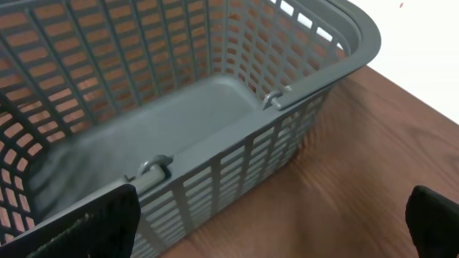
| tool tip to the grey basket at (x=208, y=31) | 43.7 cm. |
